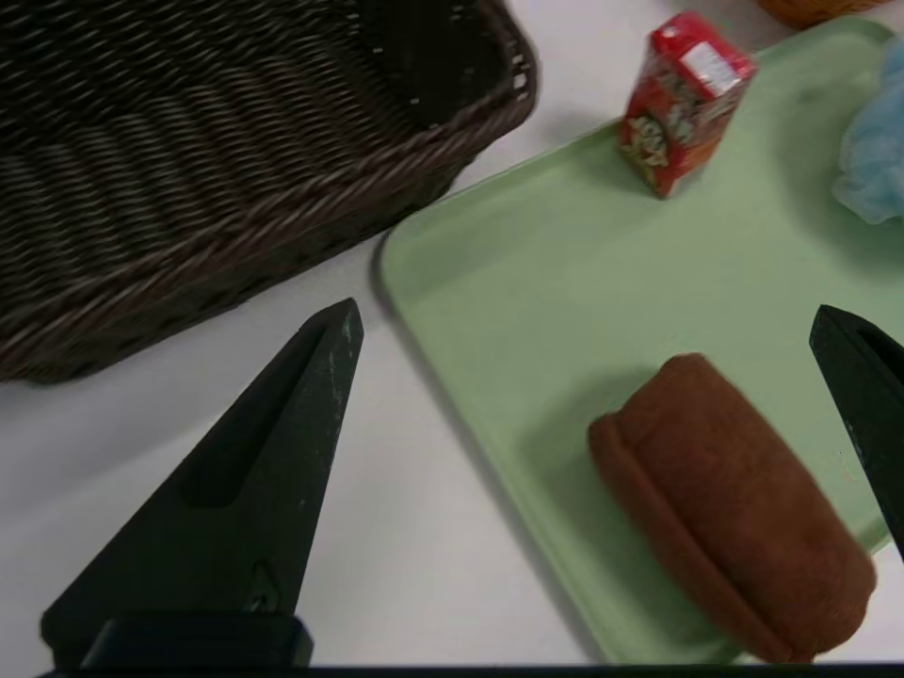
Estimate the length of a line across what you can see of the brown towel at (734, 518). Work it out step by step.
Physical size ~ 7.2 cm
Edges: (667, 572), (802, 464)
Size in the image = sqrt((802 - 667)**2 + (572 - 464)**2) = 173 px
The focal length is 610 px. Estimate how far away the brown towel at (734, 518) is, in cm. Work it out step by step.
Distance = focal length * physical size / size in the image = 610 * 7.2 / 173 = 25.4 cm
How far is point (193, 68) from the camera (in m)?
0.343
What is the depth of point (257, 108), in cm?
34.8
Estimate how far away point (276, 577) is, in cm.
8.2
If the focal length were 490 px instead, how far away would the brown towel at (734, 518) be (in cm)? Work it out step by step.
Distance = focal length * physical size / size in the image = 490 * 7.2 / 173 = 20.4 cm
